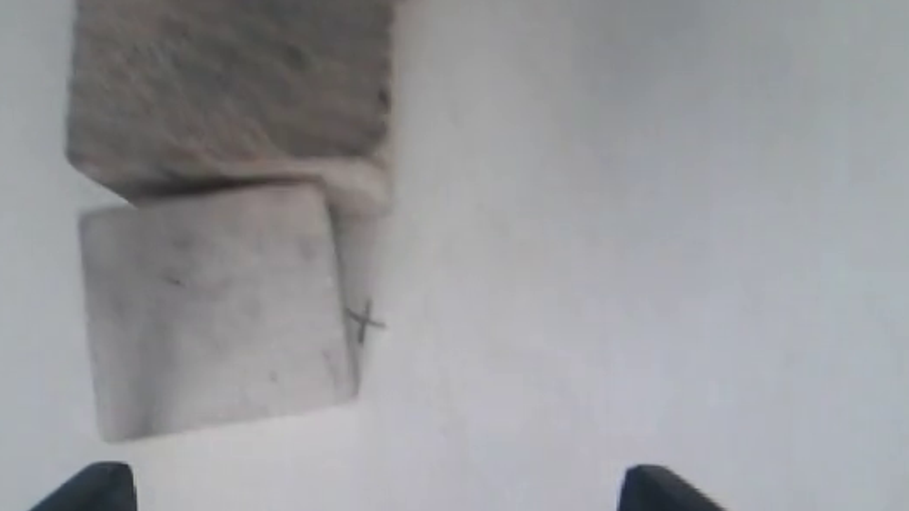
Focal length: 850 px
### Give me the width of the smallest cube at (217,314), please.
4.0 centimeters

